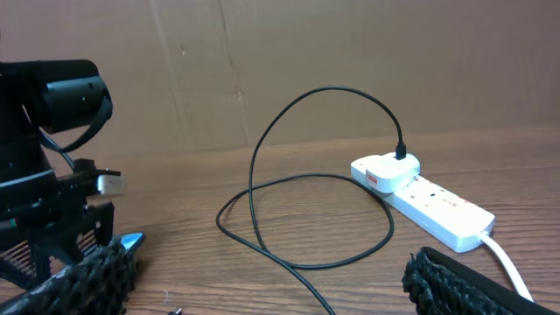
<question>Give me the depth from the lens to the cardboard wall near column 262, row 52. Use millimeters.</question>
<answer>About 569 mm.</answer>
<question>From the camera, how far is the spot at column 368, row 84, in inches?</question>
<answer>22.3 in from the camera.</answer>
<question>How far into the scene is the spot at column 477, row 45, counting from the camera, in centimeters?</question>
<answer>Looks like 51.3 cm.</answer>
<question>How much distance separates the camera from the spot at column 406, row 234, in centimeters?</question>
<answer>It's 34.0 cm away.</answer>
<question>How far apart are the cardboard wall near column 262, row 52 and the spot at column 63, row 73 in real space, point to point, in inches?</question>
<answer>Roughly 14.5 in.</answer>
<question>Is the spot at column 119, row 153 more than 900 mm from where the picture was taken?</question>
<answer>Nope</answer>
